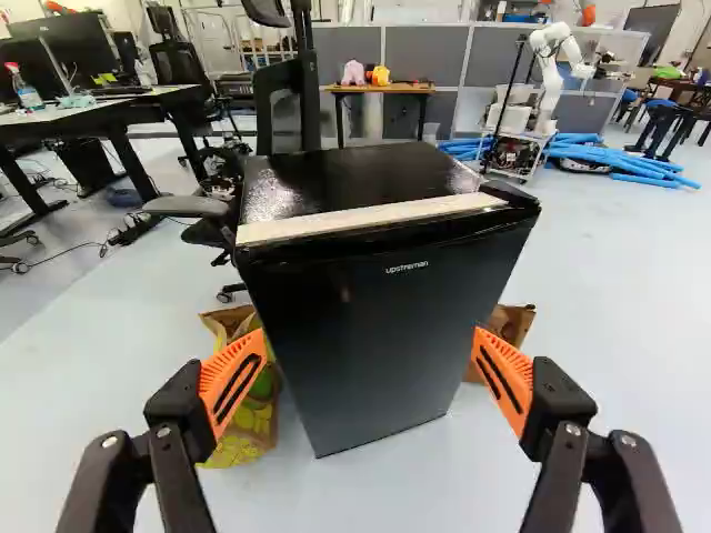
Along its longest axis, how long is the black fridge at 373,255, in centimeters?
~84.0 cm

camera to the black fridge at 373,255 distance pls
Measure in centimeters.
~37.7 cm

